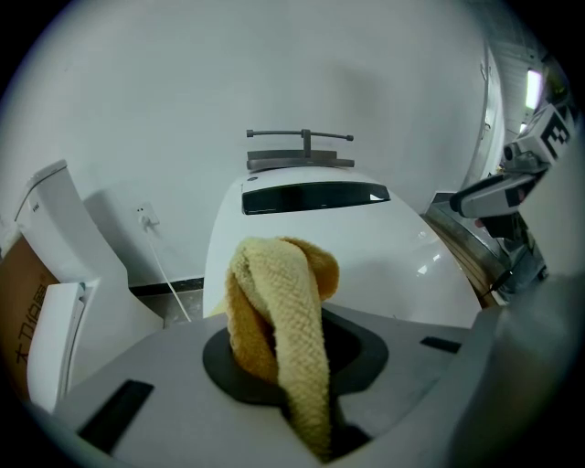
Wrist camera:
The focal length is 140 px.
pixel (231, 118) farther than pixel (341, 313) by = 20cm
pixel (375, 295) depth value = 13cm
deeper object, pixel (357, 175) vs pixel (186, 200) = pixel (186, 200)
depth reading for pixel (215, 228) = 19cm
pixel (273, 197) z-depth = 21cm
direct distance pixel (357, 175)–pixel (186, 200) = 51cm
